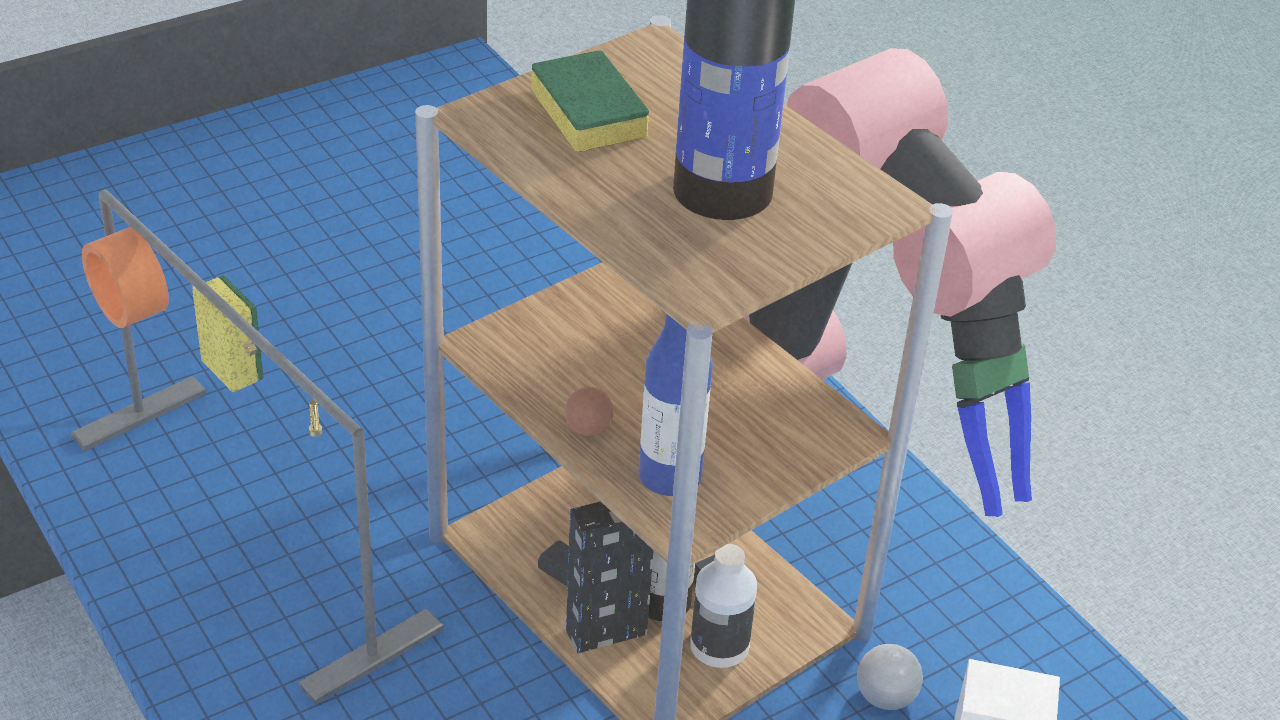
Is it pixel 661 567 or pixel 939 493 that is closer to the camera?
pixel 661 567

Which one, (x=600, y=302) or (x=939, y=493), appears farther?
(x=939, y=493)

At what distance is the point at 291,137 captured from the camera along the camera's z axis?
106.27 inches

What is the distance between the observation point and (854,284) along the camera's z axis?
3765 millimetres

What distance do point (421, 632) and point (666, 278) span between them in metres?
0.597

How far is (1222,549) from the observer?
3268 mm

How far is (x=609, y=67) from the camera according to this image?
70.32 inches

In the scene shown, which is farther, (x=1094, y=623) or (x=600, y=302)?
(x=1094, y=623)

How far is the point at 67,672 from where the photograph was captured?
2.950 m

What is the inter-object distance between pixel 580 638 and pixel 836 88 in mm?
618

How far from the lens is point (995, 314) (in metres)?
1.882

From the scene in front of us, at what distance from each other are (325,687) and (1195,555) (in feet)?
5.928

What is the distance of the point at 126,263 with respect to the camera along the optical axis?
6.517ft

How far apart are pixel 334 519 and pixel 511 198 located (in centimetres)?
63.6

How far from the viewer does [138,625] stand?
2018mm

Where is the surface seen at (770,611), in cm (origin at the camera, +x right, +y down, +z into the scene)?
(13.9, 26.9, 206.4)

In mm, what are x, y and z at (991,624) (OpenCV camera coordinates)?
(378, 284, 2077)
